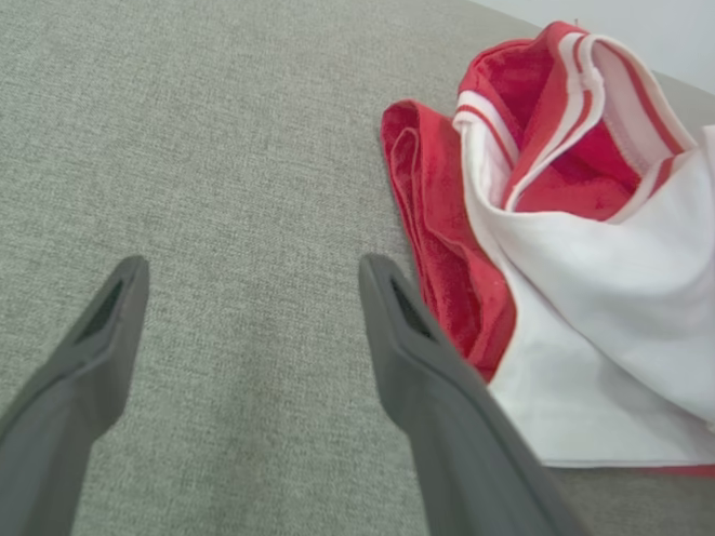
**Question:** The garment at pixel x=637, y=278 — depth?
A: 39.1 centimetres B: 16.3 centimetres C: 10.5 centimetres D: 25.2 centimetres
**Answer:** B

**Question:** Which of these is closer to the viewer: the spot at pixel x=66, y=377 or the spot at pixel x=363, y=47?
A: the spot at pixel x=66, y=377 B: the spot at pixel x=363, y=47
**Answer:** A

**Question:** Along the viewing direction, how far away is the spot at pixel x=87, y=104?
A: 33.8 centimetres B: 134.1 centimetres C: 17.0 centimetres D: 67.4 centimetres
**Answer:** C

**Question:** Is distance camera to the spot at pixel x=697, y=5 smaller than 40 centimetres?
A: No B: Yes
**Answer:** A

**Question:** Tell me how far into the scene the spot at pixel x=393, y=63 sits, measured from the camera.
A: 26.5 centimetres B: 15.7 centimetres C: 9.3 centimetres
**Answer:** A

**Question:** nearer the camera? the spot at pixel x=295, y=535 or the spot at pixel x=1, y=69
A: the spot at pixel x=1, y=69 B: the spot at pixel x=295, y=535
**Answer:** B

